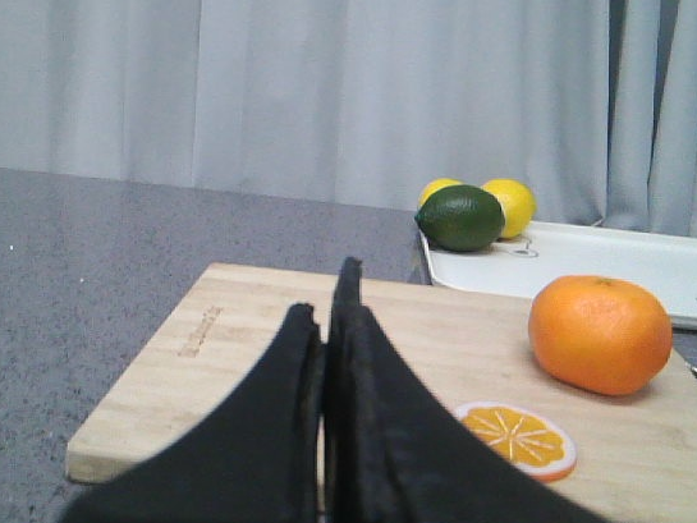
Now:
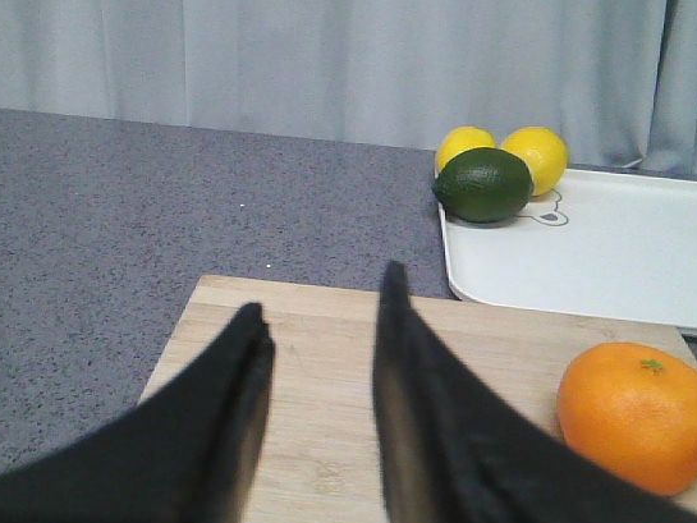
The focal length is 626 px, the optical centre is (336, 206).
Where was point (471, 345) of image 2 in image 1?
[452, 310]
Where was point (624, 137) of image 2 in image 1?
[585, 201]
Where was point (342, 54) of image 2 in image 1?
[333, 124]
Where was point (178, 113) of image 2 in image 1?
[184, 176]
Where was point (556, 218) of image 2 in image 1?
[527, 252]
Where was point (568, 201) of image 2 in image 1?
[537, 243]
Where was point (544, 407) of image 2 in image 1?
[517, 347]
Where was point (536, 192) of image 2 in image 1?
[508, 230]
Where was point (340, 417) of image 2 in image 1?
hidden
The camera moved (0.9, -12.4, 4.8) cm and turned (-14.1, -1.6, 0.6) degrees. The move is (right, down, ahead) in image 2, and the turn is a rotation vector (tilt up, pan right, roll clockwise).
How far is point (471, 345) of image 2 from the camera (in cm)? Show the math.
In image 1: (452, 310)
Lens distortion: small
With the camera's turn undone = (452, 310) rotated by (14.1, 1.6, -0.6) degrees = (469, 154)
Parallax in y = 154 - 345 = -191 px
Pixels from centre = 154 - 206 = -52 px
Depth = (focal length * move down - pixels from centre * move ahead) / parallax = (626 * (-12.4) - (-52) * 4.8) / (-191) = (-7762.4 - (-249.6)) / (-191) = -7512.8 / (-191) = 39.3 cm
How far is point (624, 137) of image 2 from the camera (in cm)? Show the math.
In image 1: (585, 201)
Lens distortion: small
With the camera's turn undone = (585, 201) rotated by (14.1, 1.6, -0.6) degrees = (614, 40)
Parallax in y = 40 - 137 = -97 px
Pixels from centre = 40 - 206 = -166 px
Depth = (focal length * move down - pixels from centre * move ahead) / parallax = (626 * (-12.4) - (-166) * 4.8) / (-97) = (-7762.4 - (-796.8)) / (-97) = -6965.6 / (-97) = 71.8 cm
